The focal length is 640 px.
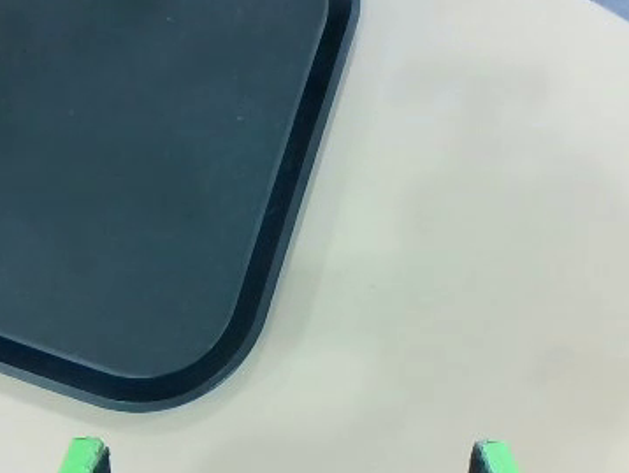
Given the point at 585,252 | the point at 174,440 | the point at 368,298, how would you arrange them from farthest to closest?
the point at 585,252, the point at 368,298, the point at 174,440

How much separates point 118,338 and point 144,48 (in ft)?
0.463

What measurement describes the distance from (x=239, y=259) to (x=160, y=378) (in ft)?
0.217

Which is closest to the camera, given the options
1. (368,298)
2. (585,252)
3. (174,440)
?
(174,440)

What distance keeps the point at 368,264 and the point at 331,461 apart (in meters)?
0.097

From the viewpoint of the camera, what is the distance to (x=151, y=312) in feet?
0.927

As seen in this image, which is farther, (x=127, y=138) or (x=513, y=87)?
(x=513, y=87)

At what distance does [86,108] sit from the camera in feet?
0.948

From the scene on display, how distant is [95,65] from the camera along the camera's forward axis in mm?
292

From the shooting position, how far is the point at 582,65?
0.345 m

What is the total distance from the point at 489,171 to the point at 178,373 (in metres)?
0.187

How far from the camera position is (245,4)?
1.016ft

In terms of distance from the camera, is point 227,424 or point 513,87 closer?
point 227,424

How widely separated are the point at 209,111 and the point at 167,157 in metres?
0.030

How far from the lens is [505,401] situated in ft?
1.022

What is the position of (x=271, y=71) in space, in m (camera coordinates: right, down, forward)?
(-0.021, -0.082, 0.307)

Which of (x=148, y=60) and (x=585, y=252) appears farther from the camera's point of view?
(x=585, y=252)

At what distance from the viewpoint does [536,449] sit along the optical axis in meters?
0.312

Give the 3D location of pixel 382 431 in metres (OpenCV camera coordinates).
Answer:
(0.033, 0.095, 0.298)

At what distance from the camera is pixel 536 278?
0.323 meters

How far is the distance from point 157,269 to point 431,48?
7.21 inches

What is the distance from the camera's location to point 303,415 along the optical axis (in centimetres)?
29.2

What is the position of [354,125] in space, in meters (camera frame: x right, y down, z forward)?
(0.020, -0.055, 0.314)
